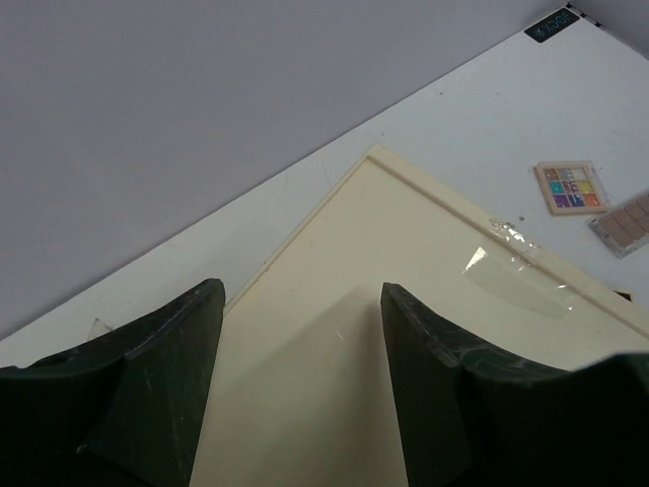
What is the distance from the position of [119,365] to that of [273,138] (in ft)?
1.213

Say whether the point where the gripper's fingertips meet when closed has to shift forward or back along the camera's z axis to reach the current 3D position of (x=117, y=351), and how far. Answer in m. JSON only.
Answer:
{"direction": "back", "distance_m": 0.066}

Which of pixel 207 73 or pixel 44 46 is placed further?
pixel 207 73

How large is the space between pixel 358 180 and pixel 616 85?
604 mm

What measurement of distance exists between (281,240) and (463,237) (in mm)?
282

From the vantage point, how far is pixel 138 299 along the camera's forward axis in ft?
1.296

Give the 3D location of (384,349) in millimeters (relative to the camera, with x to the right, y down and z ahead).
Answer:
(25, 38, 149)

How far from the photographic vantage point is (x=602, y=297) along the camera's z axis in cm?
16.3

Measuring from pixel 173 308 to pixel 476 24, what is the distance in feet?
1.857

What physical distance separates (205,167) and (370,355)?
290mm

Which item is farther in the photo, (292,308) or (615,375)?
(292,308)

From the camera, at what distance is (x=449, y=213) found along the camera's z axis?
0.172 metres

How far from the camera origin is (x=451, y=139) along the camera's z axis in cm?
50.7

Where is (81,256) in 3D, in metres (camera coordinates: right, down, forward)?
(-0.215, 0.008, 0.361)

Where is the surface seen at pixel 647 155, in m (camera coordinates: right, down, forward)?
(0.431, -0.120, 0.514)

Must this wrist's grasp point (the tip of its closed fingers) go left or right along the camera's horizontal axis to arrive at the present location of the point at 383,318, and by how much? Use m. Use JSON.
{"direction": "right", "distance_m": 0.031}

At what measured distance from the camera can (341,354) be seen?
0.480 ft

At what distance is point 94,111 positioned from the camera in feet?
0.857

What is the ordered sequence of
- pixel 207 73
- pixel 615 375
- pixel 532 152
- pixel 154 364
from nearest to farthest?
pixel 615 375 < pixel 154 364 < pixel 207 73 < pixel 532 152

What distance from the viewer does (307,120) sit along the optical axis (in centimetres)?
43.2

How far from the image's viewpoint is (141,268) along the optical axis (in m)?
0.409

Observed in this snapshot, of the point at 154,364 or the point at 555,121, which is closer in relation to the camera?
the point at 154,364

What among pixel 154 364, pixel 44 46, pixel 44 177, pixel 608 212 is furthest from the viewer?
pixel 608 212

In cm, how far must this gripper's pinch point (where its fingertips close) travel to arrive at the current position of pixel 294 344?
1.9

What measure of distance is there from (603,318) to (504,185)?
0.353 metres

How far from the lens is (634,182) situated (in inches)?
19.47

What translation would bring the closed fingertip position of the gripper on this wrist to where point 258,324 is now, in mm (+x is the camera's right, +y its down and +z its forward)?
(-17, 12, -1)
